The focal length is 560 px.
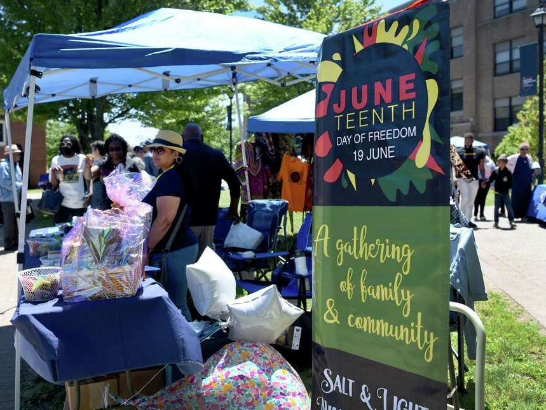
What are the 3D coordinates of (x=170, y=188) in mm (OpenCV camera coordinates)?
(-748, -118, 4060)

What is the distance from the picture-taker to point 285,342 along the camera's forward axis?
178 inches

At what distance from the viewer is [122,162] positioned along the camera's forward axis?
707cm

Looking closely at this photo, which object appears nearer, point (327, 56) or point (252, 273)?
point (327, 56)

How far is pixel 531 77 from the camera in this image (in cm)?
1756

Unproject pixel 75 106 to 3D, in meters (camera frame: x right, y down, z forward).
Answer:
(-5.81, -2.89, 16.40)

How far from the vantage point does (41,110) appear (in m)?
15.9

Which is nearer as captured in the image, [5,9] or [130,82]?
[130,82]

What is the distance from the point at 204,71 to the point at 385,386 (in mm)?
6488

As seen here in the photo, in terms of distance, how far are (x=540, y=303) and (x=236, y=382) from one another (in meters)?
4.73

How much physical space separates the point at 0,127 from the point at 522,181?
2975 cm

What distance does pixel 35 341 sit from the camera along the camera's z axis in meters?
2.92

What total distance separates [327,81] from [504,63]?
36481 millimetres

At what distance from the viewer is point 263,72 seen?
8333mm

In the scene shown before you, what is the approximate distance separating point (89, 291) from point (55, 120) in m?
15.8

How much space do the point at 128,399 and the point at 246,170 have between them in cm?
588

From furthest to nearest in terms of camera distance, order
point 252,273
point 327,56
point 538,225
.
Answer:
point 538,225
point 252,273
point 327,56

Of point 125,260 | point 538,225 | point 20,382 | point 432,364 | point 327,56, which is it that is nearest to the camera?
point 432,364

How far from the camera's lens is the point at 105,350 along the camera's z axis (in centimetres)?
301

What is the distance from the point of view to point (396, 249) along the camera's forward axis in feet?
7.37

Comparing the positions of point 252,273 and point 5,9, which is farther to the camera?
point 5,9

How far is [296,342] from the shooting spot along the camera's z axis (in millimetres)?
4464

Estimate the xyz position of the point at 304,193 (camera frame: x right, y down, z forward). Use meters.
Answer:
(0.55, -0.21, 9.98)
